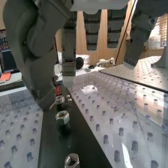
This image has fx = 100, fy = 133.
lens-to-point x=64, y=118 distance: 5.6 inches
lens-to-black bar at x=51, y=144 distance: 5.2 inches
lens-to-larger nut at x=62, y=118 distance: 5.6 inches
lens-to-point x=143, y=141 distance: 4.8 inches
